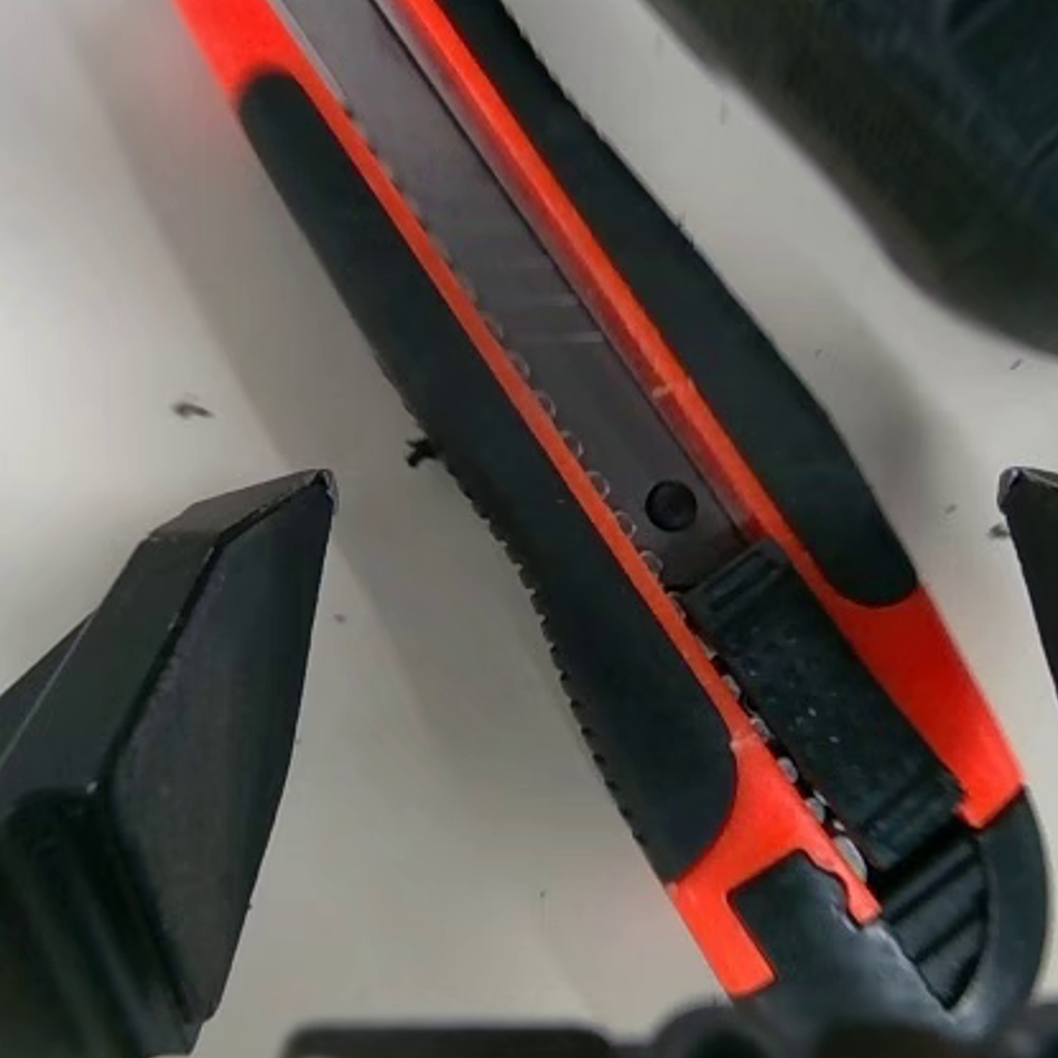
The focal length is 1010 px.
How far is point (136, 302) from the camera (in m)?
0.106
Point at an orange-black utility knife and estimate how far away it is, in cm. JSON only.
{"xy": [799, 743], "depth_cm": 9.1}
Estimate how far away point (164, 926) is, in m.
0.065
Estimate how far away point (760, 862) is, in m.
0.089
